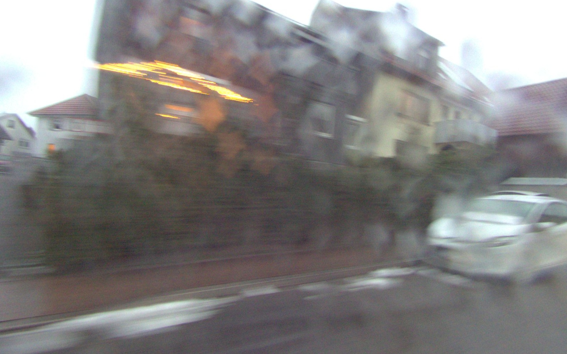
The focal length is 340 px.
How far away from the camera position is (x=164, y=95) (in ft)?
20.4

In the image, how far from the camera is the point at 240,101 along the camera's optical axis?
7.05 meters

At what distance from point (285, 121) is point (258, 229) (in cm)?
544

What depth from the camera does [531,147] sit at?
19.1 m

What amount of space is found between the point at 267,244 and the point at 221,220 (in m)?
1.19

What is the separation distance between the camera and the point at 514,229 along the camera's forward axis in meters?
5.71

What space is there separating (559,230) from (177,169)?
23.2ft

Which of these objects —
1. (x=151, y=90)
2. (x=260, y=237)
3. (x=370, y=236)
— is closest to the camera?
(x=151, y=90)

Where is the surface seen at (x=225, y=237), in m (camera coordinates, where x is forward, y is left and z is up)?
(6.31, 1.09, -1.10)

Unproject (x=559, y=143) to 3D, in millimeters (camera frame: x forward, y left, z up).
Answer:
(18141, -14329, 1676)

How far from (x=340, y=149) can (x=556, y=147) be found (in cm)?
1322

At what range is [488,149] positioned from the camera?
37.9 feet

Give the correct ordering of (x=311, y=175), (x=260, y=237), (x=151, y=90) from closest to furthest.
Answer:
(x=151, y=90) → (x=260, y=237) → (x=311, y=175)

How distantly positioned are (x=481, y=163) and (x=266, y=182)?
847cm

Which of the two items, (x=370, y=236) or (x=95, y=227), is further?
(x=370, y=236)

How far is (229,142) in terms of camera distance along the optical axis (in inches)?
256

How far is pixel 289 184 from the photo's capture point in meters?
7.12

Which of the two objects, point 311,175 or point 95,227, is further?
point 311,175

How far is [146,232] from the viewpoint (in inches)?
215

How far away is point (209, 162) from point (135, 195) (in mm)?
1472

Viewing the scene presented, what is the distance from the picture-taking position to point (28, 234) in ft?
15.7

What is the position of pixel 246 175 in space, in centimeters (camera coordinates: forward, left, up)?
(664, 73, 3)

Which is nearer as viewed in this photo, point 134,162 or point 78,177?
point 78,177
